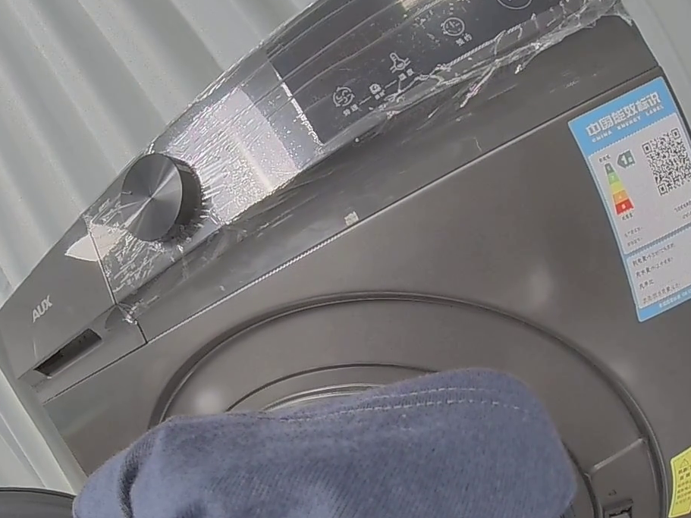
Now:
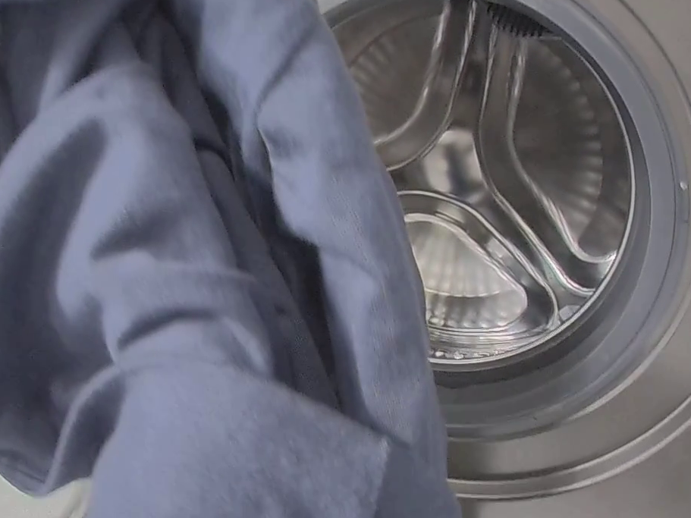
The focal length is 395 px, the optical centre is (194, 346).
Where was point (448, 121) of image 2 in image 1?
hidden
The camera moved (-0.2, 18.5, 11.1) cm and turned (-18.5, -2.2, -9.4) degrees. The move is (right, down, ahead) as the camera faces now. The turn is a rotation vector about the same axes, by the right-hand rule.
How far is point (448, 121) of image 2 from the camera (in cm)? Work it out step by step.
Match in image 1: hidden, so can't triangulate
Estimated depth ≈ 37.6 cm
